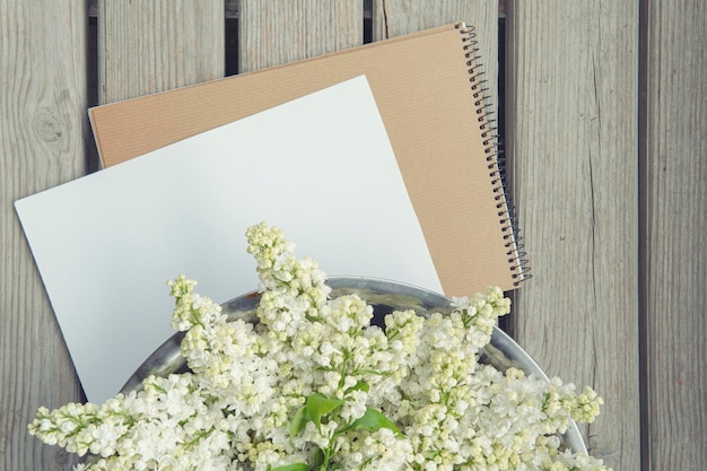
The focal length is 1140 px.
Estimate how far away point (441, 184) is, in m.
0.939
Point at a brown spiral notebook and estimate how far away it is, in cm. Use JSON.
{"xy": [415, 129], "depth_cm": 93.8}
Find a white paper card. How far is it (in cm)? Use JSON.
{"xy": [209, 221], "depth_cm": 91.6}
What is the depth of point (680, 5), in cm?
96.7
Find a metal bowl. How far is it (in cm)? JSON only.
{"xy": [382, 307], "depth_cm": 81.3}
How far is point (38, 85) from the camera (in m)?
0.915
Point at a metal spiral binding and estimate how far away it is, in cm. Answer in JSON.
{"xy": [494, 156], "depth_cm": 94.1}
